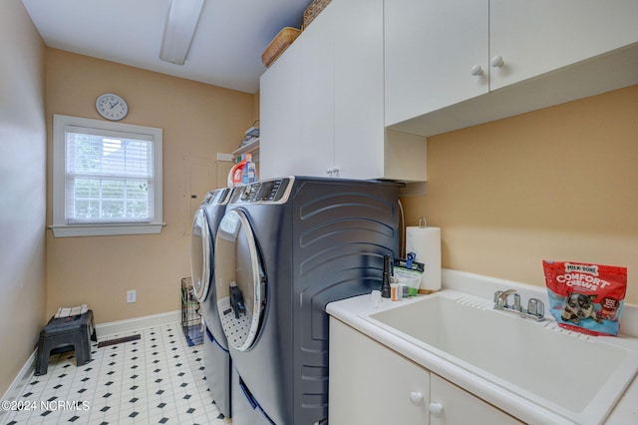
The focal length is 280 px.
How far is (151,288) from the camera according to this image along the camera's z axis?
304cm

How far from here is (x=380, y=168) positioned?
4.26 feet

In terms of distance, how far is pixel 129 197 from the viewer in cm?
294

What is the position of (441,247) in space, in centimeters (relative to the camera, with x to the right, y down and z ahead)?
(64, 18, 145)

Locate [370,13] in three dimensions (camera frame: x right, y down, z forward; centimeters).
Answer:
(25, -95, 133)

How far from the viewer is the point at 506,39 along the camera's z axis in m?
0.87

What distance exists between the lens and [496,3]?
889 millimetres

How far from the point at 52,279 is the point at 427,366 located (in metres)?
3.35

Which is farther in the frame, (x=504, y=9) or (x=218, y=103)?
(x=218, y=103)

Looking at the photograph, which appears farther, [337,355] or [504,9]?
[337,355]

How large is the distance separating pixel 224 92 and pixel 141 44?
3.37ft

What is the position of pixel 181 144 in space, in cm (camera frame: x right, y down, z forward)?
(-158, -79, 320)

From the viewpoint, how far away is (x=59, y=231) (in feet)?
8.57

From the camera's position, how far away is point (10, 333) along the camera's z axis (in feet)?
5.99

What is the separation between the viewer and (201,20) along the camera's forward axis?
2.18 meters

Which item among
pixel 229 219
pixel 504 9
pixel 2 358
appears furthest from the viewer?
pixel 2 358

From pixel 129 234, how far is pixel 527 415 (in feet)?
11.1

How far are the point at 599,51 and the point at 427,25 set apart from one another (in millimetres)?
576

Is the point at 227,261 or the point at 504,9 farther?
the point at 227,261

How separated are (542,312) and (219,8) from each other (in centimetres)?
264

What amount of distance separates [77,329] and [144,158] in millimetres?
1715

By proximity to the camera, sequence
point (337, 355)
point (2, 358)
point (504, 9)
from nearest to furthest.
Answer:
point (504, 9), point (337, 355), point (2, 358)

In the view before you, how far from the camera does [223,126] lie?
11.3ft
